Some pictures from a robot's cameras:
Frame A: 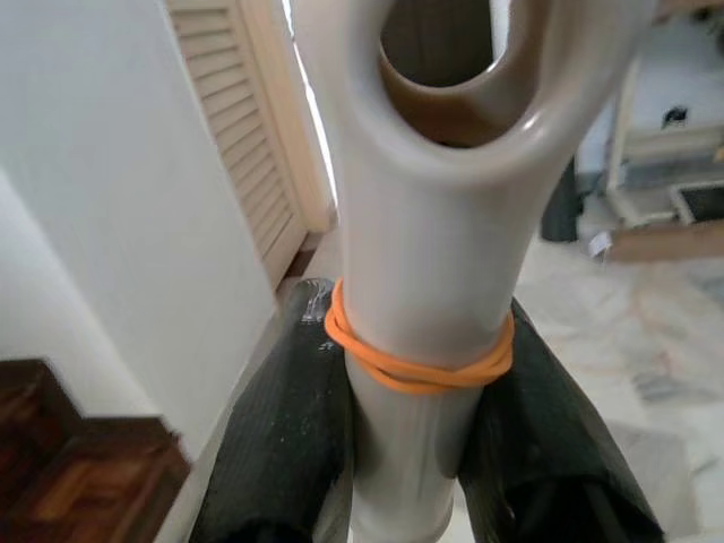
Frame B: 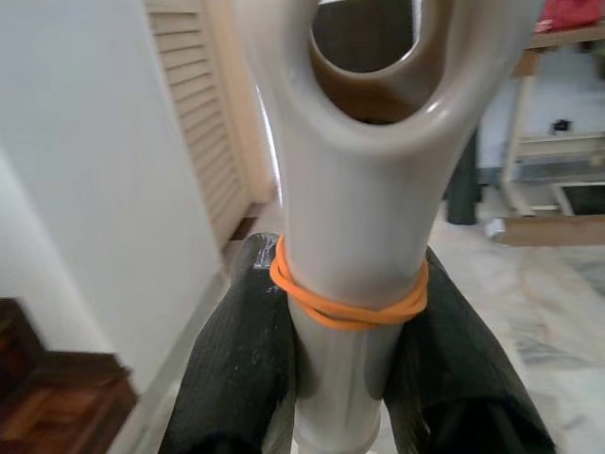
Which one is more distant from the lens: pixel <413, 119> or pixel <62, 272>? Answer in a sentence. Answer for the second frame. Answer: The farther one is pixel <62, 272>.
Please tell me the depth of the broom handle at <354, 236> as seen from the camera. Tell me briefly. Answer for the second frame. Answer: Roughly 68 millimetres from the viewpoint.
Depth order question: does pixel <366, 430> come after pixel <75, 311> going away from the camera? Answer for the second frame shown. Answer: no
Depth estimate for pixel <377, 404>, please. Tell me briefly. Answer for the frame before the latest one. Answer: Depth: 62 millimetres.
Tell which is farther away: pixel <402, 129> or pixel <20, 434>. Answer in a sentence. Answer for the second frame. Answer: That's pixel <20, 434>.
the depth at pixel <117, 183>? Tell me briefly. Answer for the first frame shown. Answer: Around 826 millimetres.
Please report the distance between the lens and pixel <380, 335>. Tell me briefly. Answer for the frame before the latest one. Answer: Close to 58 millimetres.
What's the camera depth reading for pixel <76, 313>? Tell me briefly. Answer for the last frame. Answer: 801 millimetres, roughly.
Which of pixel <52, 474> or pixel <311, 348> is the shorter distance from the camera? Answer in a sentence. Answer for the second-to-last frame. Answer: That would be pixel <311, 348>.
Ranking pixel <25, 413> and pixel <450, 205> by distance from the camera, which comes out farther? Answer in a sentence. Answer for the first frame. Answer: Pixel <25, 413> sits farther back.
